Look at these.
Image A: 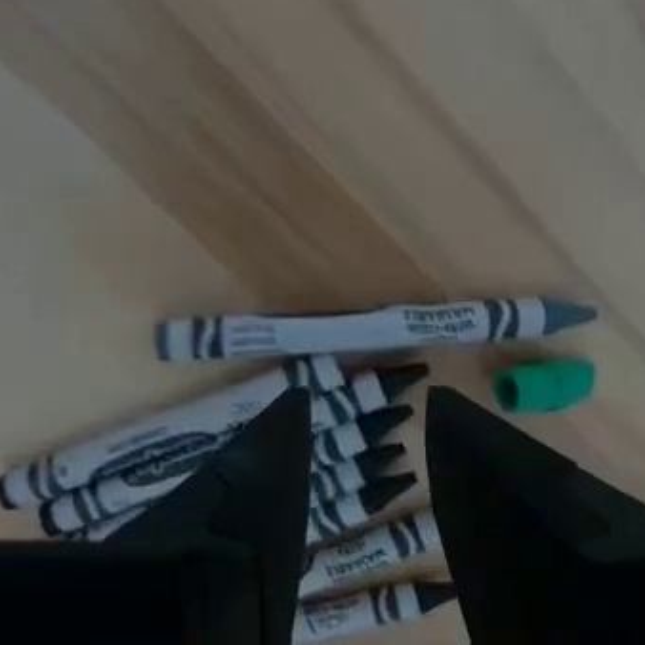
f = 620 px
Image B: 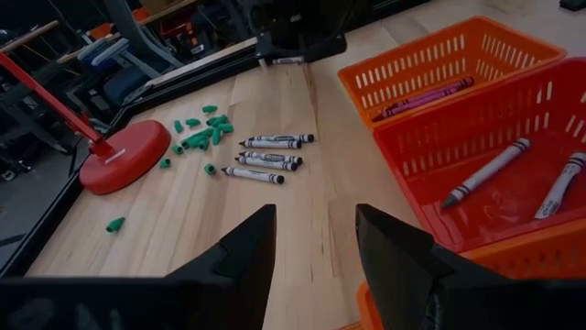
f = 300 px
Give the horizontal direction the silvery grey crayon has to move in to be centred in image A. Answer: right
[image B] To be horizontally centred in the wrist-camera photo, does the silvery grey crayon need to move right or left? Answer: left
